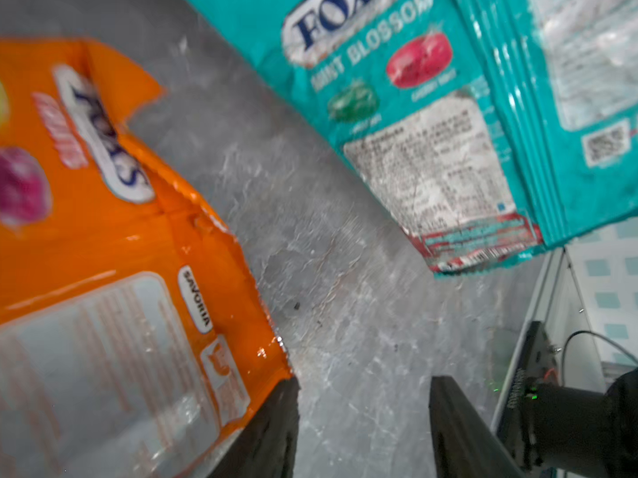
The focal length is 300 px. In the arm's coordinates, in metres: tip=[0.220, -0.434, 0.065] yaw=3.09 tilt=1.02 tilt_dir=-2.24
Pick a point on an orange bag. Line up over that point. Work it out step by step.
Orange bag: pixel (69, 246)
Going straight down, the gripper lands at: (282, 378)
Error right in the image ≈ -0.076 m
Error up in the image ≈ 0.039 m
Image right, in the arm's axes = (cos(yaw), sin(yaw)) = (cos(3.09), sin(3.09)) = (-0.999, 0.052)
Image up, in the arm's axes = (-sin(yaw), cos(yaw)) = (-0.052, -0.999)
Move = error right · image right + error up · image up = -0.076 · (-0.999, 0.052) + 0.039 · (-0.052, -0.999) = (0.074, -0.043) m
Target = tip + move = (0.220, -0.434) + (0.074, -0.043) = (0.294, -0.477) m
Length of the move = √(0.074² + (-0.043)²) = 0.086 m
Already lined up (within 0.02 m)? 0.086 ≥ 0.02, so no
